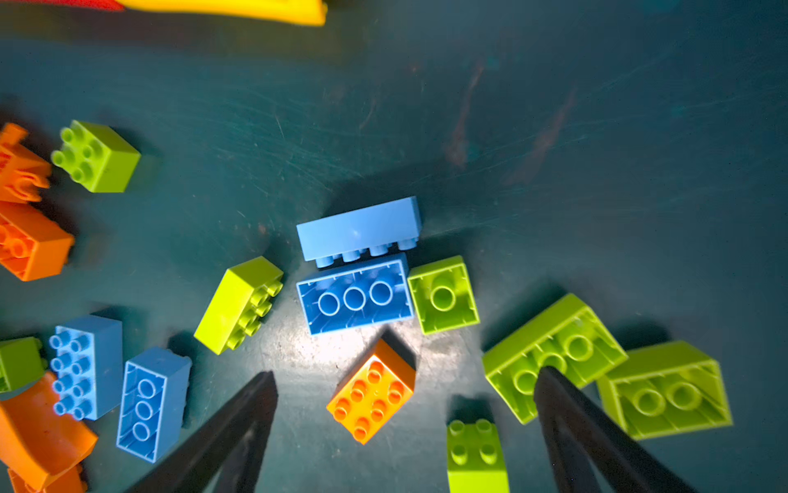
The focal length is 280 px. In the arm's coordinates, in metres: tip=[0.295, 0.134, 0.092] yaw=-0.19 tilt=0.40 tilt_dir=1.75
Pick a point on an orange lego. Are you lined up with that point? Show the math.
Orange lego: at (376, 389)
Going straight down, the gripper lands at: (408, 315)
Gap right in the picture ≈ -0.020 m
Gap up in the picture ≈ -0.047 m
Picture right, in the arm's axes = (cos(yaw), sin(yaw)) = (cos(-0.19), sin(-0.19)) = (0.982, -0.189)
Picture up, in the arm's axes = (-sin(yaw), cos(yaw)) = (0.189, 0.982)
Move = gap right × picture right + gap up × picture up = -0.020 × (0.982, -0.189) + (-0.047) × (0.189, 0.982) = (-0.029, -0.042) m
Goal = tip + move = (0.295, 0.134) + (-0.029, -0.042) = (0.266, 0.092) m
Length of the move = √((-0.029)² + (-0.042)²) = 0.051 m
Lined up (within 0.02 m)? 0.051 ≥ 0.02, so no
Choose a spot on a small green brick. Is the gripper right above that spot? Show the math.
Small green brick: at (99, 160)
Going straight down, the gripper lands at: (408, 315)
Gap right in the picture ≈ -0.197 m
Gap up in the picture ≈ 0.083 m
Picture right, in the arm's axes = (cos(yaw), sin(yaw)) = (cos(-0.19), sin(-0.19)) = (0.982, -0.189)
Picture up, in the arm's axes = (-sin(yaw), cos(yaw)) = (0.189, 0.982)
Move = gap right × picture right + gap up × picture up = -0.197 × (0.982, -0.189) + 0.083 × (0.189, 0.982) = (-0.178, 0.119) m
Goal = tip + move = (0.295, 0.134) + (-0.178, 0.119) = (0.117, 0.253) m
Length of the move = √((-0.178)² + 0.119²) = 0.214 m
Lined up (within 0.02 m)? 0.214 ≥ 0.02, so no
